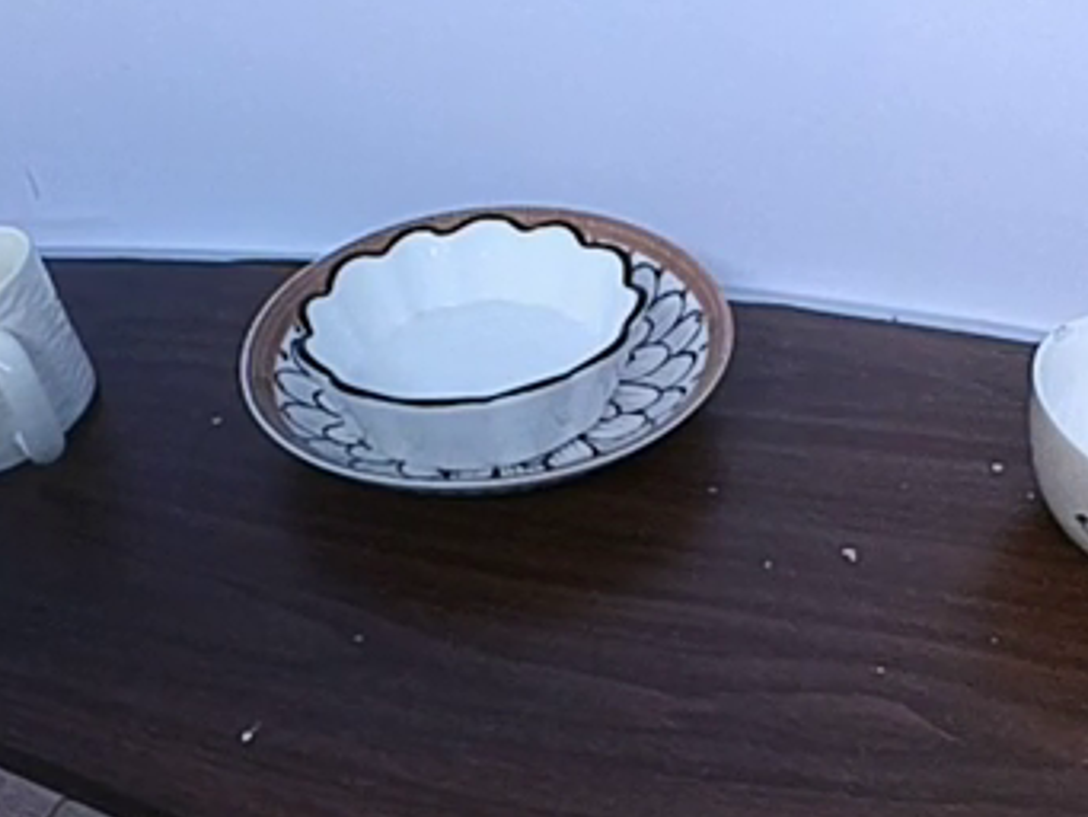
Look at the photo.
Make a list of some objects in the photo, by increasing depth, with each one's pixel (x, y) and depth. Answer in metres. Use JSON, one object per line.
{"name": "brown patterned plate", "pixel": [681, 359], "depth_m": 0.428}
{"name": "white floral bowl", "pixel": [496, 339], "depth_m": 0.471}

